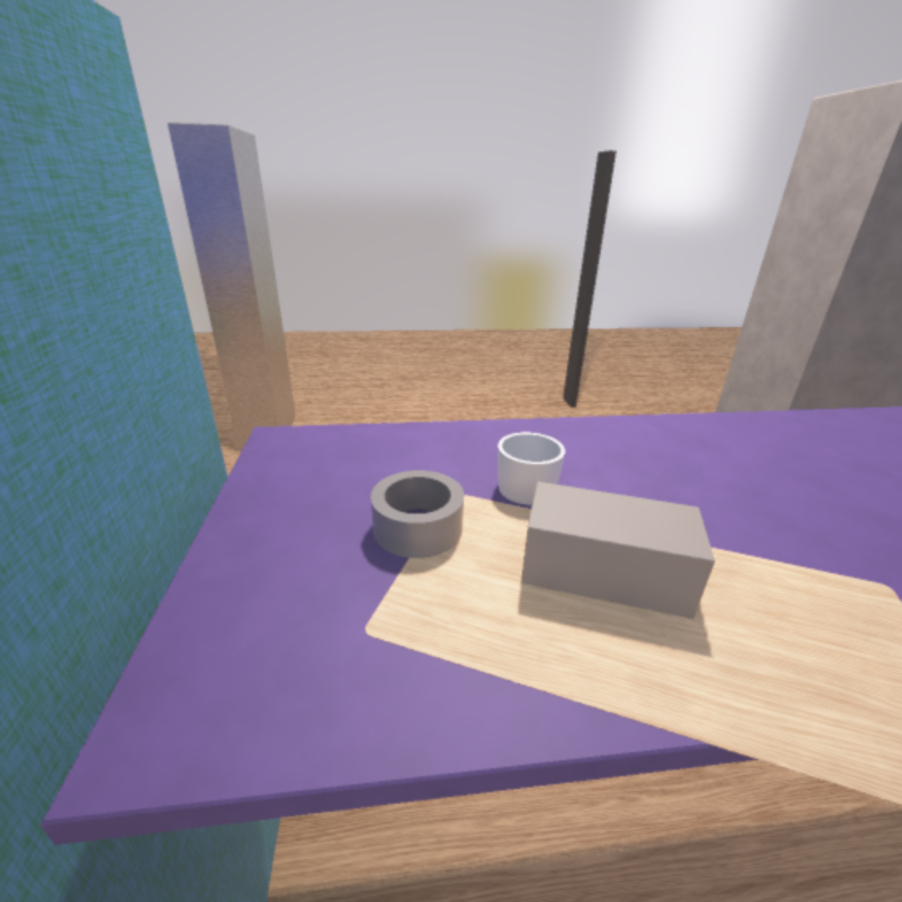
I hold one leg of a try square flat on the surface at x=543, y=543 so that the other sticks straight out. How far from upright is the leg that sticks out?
90 degrees.
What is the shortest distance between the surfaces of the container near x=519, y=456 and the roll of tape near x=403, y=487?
2.9 inches.
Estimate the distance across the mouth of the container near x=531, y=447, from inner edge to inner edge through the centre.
3.0 inches.
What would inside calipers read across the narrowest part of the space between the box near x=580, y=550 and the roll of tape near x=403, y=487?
3.0 inches.
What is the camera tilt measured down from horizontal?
29 degrees.
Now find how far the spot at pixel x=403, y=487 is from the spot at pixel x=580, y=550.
8.9 inches.
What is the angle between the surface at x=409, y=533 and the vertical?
0 degrees.
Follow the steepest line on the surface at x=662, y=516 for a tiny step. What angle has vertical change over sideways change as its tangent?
0 degrees.
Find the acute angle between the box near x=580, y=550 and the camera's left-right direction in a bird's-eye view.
15 degrees.
